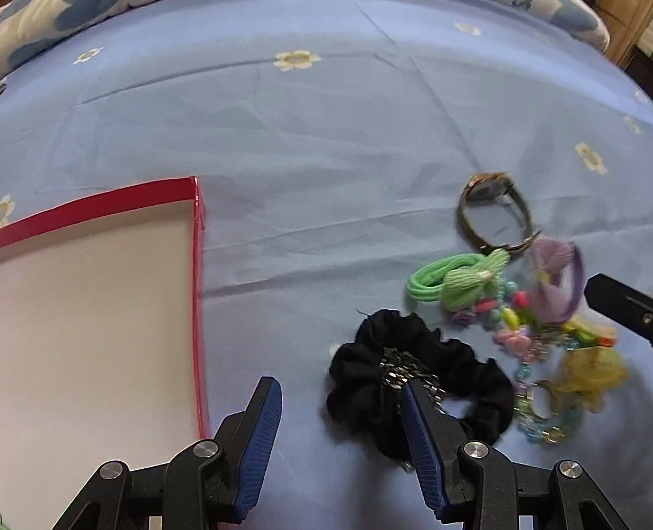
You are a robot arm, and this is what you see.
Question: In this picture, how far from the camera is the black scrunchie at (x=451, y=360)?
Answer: 132 millimetres.

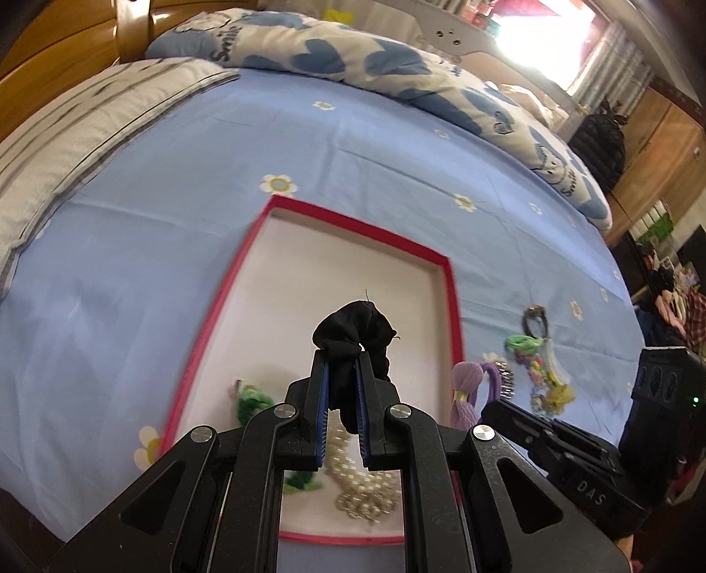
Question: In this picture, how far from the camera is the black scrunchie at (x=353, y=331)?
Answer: 125 millimetres.

